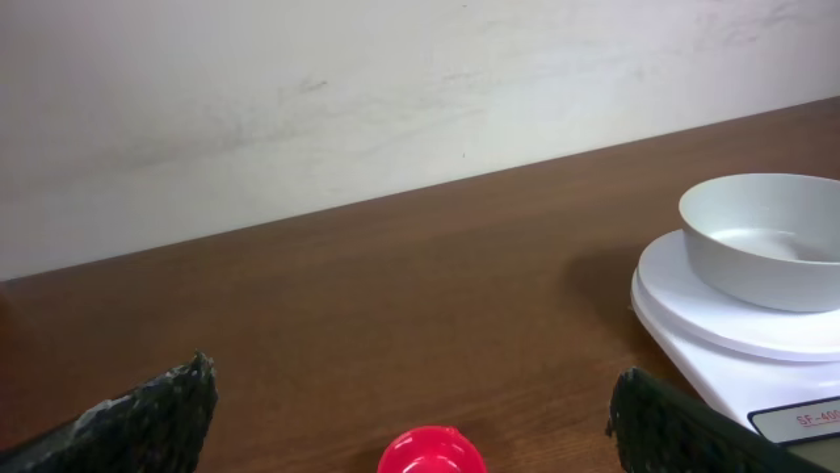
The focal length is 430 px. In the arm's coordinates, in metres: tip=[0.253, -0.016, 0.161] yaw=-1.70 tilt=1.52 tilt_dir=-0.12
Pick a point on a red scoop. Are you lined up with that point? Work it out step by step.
Red scoop: pixel (429, 451)
Spot straight below the gripper: below the image
Offset right in the image: about -0.021 m
Offset up in the image: about 0.087 m
Image right, in the arm's axes = (cos(yaw), sin(yaw)) = (cos(-1.70), sin(-1.70)) = (-0.129, -0.992)
Image up, in the arm's axes = (-sin(yaw), cos(yaw)) = (0.992, -0.129)
Move = offset right * image right + offset up * image up = -0.021 * (-0.129, -0.992) + 0.087 * (0.992, -0.129) = (0.089, 0.010) m
Goal = tip + move = (0.253, -0.016) + (0.089, 0.010) = (0.342, -0.006) m
Length of the move = sqrt(0.089^2 + 0.010^2) = 0.090 m
Lined up (within 0.02 m)? 0.090 >= 0.02, so no
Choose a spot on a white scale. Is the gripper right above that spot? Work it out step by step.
White scale: pixel (754, 354)
Spot straight below the gripper: below the image
Offset right in the image: about 0.177 m
Offset up in the image: about 0.120 m
Image right, in the arm's axes = (cos(yaw), sin(yaw)) = (cos(-1.70), sin(-1.70)) = (-0.129, -0.992)
Image up, in the arm's axes = (-sin(yaw), cos(yaw)) = (0.992, -0.129)
Move = offset right * image right + offset up * image up = 0.177 * (-0.129, -0.992) + 0.120 * (0.992, -0.129) = (0.096, -0.191) m
Goal = tip + move = (0.253, -0.016) + (0.096, -0.191) = (0.349, -0.207) m
Length of the move = sqrt(0.096^2 + (-0.191)^2) = 0.214 m
Lined up (within 0.02 m)? 0.214 >= 0.02, so no
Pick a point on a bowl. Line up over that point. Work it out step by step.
Bowl: pixel (759, 217)
Spot straight below the gripper: below the image
Offset right in the image: about 0.244 m
Offset up in the image: about 0.224 m
Image right, in the arm's axes = (cos(yaw), sin(yaw)) = (cos(-1.70), sin(-1.70)) = (-0.129, -0.992)
Image up, in the arm's axes = (-sin(yaw), cos(yaw)) = (0.992, -0.129)
Move = offset right * image right + offset up * image up = 0.244 * (-0.129, -0.992) + 0.224 * (0.992, -0.129) = (0.191, -0.271) m
Goal = tip + move = (0.253, -0.016) + (0.191, -0.271) = (0.444, -0.287) m
Length of the move = sqrt(0.191^2 + (-0.271)^2) = 0.332 m
Already lined up (within 0.02 m)? 0.332 >= 0.02, so no
